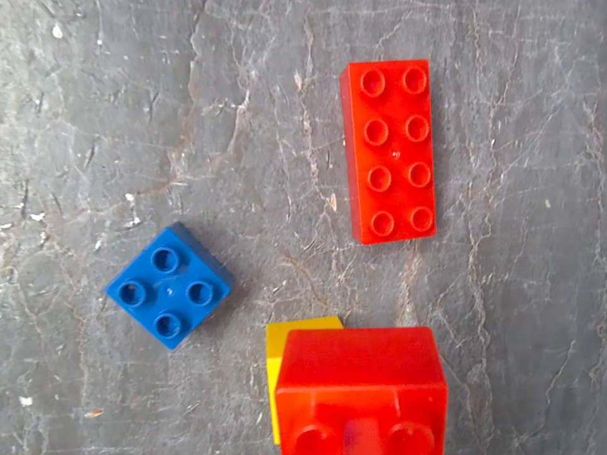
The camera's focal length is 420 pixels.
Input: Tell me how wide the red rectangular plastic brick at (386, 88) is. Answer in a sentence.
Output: The breadth of the red rectangular plastic brick at (386, 88) is about 3.4 cm.
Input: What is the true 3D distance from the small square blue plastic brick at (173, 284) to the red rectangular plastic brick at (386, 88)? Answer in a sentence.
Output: The distance separating the small square blue plastic brick at (173, 284) and the red rectangular plastic brick at (386, 88) is roughly 10.4 cm.
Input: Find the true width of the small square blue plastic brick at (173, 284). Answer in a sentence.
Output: Width-wise, the small square blue plastic brick at (173, 284) comes in at 3.5 cm.
